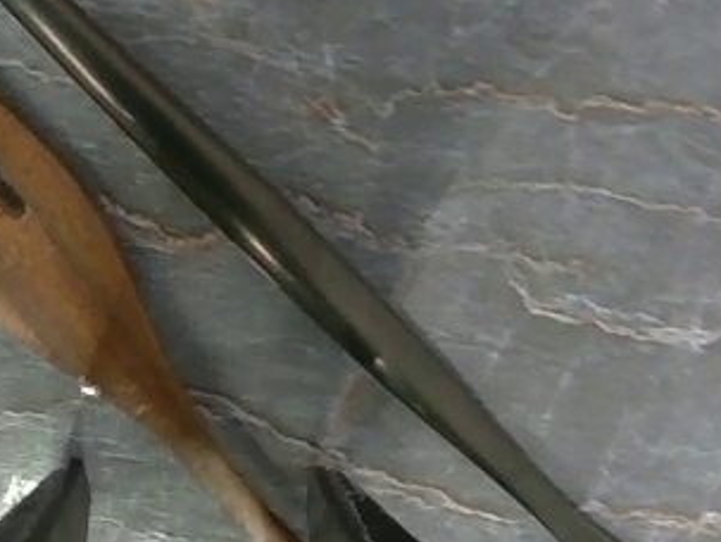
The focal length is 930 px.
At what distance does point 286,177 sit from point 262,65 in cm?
1.6

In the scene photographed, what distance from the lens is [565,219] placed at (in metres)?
0.14

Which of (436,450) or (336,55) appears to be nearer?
(336,55)

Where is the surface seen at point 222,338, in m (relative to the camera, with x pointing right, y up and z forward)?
(-0.021, -0.010, 0.138)

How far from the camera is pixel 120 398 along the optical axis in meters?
0.14

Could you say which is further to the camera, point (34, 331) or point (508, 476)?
point (508, 476)

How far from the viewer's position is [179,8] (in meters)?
0.12

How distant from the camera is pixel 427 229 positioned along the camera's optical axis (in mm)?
137

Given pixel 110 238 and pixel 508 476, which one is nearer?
pixel 110 238

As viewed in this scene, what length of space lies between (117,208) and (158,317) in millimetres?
18

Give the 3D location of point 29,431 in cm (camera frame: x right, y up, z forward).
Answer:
(-5.1, -2.5, 13.8)

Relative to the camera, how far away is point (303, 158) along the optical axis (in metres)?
0.13

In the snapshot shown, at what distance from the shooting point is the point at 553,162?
0.14 meters

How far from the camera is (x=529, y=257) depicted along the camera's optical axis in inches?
5.62

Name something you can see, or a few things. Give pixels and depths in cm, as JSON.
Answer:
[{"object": "brown fork", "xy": [24, 241], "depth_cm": 12.1}]

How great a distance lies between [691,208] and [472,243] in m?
0.03

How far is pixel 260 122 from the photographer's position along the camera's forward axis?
0.12m

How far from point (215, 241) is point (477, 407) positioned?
5.2cm
